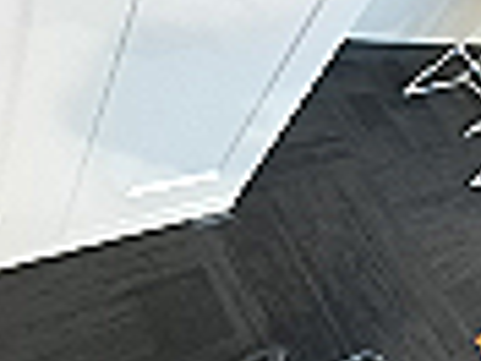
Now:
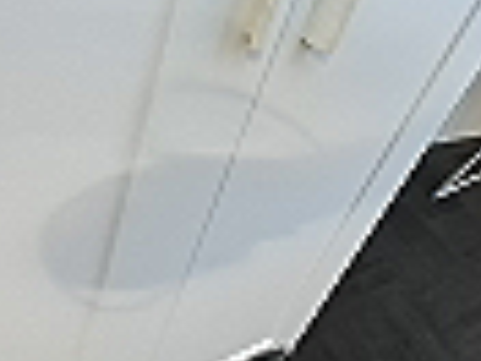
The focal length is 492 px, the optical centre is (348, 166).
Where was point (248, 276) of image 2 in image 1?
[192, 76]
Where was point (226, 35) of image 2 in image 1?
out of view
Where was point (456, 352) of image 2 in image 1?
[400, 228]
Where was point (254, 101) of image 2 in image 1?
out of view
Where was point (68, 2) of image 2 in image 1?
out of view
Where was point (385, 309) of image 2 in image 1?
[337, 180]
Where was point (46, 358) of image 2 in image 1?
out of view
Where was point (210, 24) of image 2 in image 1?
out of view
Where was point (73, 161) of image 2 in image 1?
out of view
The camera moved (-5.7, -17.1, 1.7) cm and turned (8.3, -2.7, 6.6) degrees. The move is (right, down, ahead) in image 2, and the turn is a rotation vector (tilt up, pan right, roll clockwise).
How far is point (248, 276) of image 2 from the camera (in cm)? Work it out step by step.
Match in image 1: (192, 76)
Lens distortion: small
Corrected for the turn = (192, 76) rotated by (-8.3, 2.7, -6.6) degrees = (214, 165)
Shift in y = 165 - 276 = -111 px
Pixels from centre = 165 - 166 = -1 px
Depth = (focal length * move down - pixels from centre * move ahead) / shift = (492 * (-17.1) - (-1) * 1.7) / (-111) = (-8413.2 - (-1.7)) / (-111) = -8411.5 / (-111) = 75.8 cm
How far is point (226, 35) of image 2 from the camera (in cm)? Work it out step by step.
Match in image 1: out of view, so can't triangulate
Estimated depth: about 41.4 cm
